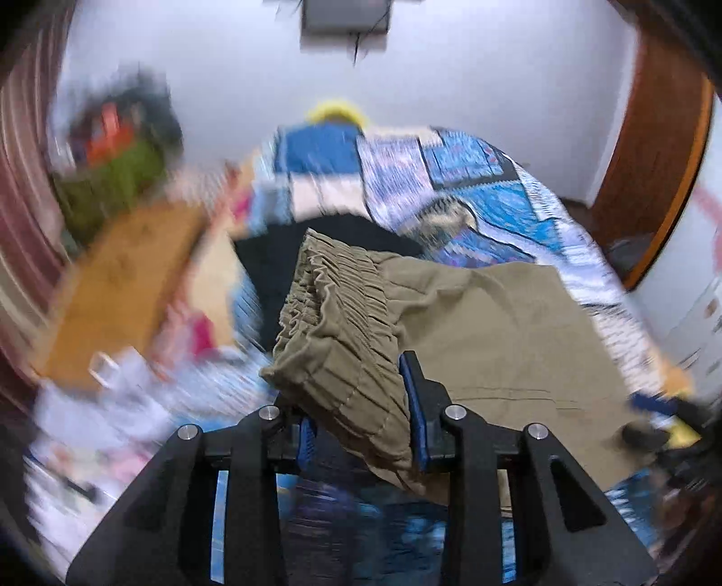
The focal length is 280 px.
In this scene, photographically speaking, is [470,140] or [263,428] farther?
[470,140]

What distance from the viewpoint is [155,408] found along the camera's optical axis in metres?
0.270

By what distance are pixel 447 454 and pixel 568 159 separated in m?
2.331

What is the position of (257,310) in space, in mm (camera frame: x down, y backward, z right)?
(27, -361, -144)

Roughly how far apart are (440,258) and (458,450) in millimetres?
280

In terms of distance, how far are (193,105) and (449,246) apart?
4.946 feet

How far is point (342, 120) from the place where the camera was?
1243 mm

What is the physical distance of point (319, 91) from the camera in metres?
1.108

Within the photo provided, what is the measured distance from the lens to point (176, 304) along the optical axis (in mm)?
425

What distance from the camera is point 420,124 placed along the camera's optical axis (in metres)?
1.302

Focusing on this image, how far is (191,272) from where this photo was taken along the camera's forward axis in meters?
0.395

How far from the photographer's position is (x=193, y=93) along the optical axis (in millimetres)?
957

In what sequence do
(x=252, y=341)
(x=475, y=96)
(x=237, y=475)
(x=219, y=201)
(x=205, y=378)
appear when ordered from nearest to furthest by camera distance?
(x=237, y=475) → (x=205, y=378) → (x=252, y=341) → (x=219, y=201) → (x=475, y=96)

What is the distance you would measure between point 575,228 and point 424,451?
65.8 cm

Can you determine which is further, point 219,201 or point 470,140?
point 219,201

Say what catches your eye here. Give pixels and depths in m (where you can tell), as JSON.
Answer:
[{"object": "patchwork bedspread", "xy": [478, 180], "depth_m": 0.592}, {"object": "olive pants", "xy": [496, 325]}, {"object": "black garment", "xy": [280, 257], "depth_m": 0.434}, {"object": "wooden board", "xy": [121, 288]}]

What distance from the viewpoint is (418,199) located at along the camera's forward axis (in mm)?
528

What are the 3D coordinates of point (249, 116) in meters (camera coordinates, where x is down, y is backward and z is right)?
(-0.900, -1.135, -0.581)
